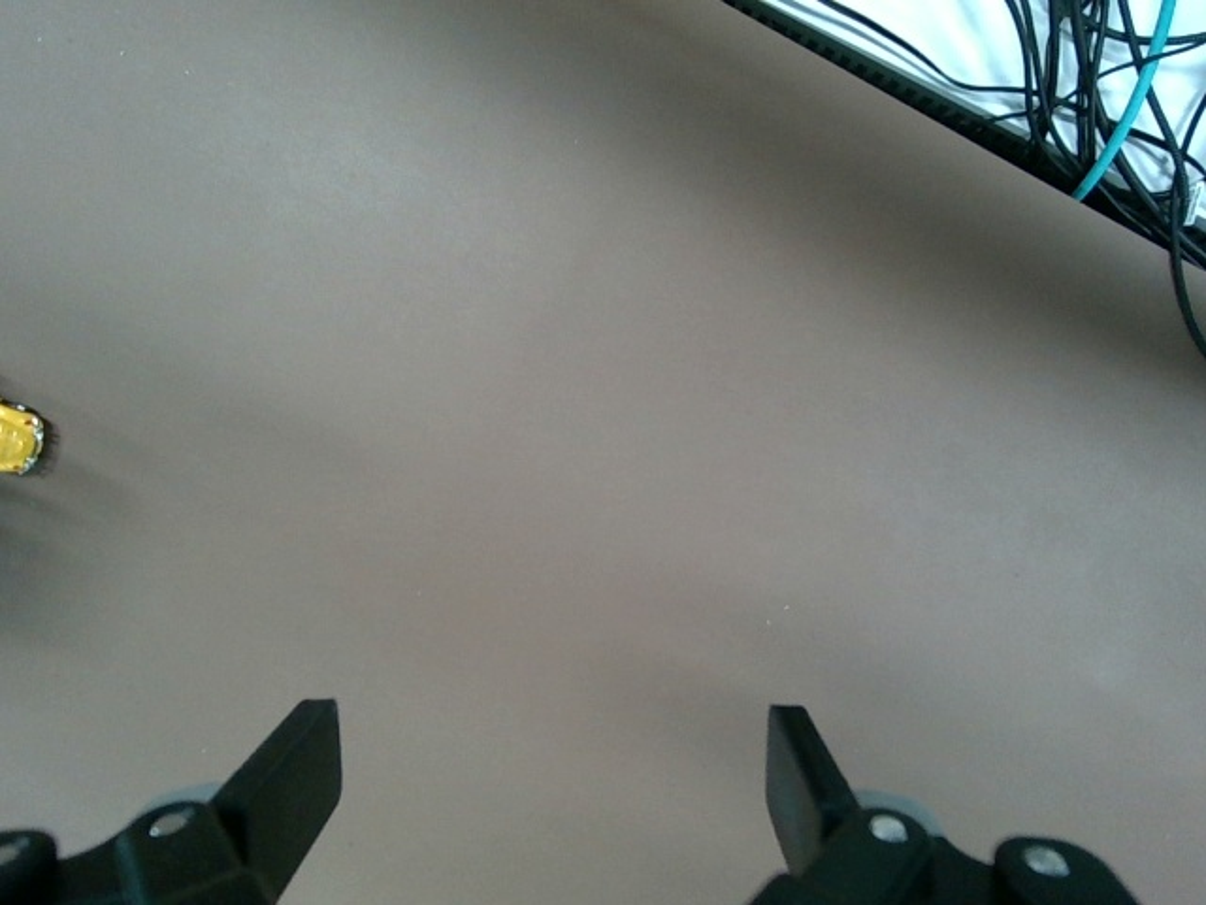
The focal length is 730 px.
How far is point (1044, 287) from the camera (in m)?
0.495
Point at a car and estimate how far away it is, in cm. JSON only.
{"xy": [23, 428], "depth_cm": 49.2}
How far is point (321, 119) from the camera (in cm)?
48.6
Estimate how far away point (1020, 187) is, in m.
0.488
